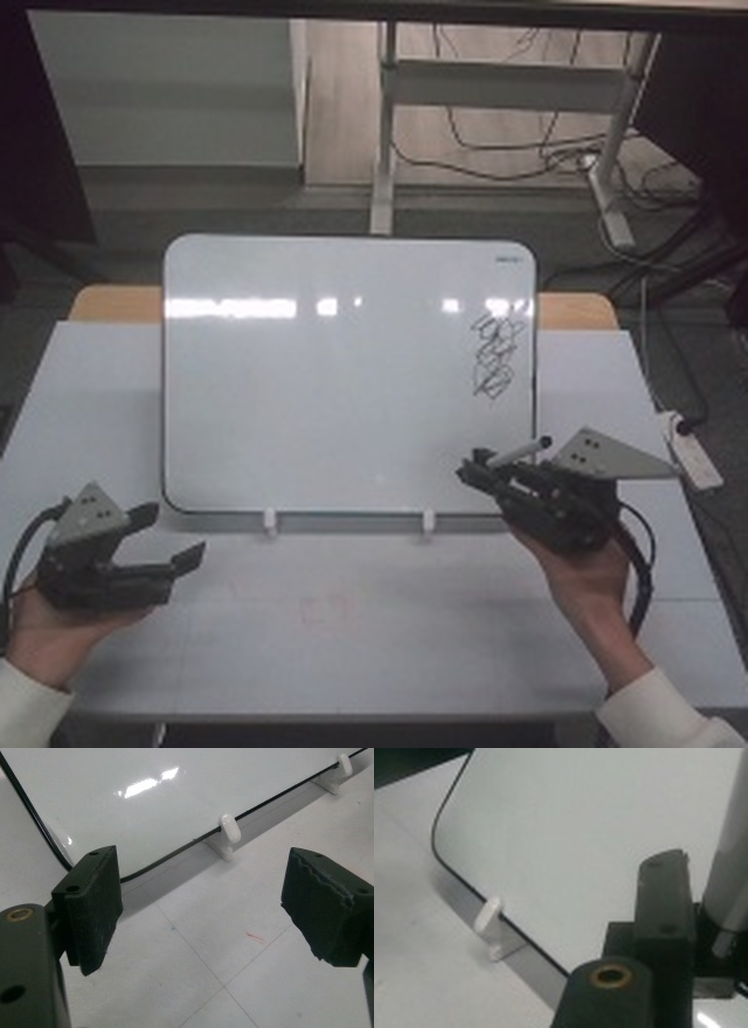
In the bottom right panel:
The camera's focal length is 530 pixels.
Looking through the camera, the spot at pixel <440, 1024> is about 306 mm away.
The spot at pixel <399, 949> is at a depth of 367 mm.
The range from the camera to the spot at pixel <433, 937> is 369 mm.
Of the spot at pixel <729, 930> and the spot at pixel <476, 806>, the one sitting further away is the spot at pixel <476, 806>.
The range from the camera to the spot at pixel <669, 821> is 246 mm.
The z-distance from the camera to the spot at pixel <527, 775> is 339 mm.
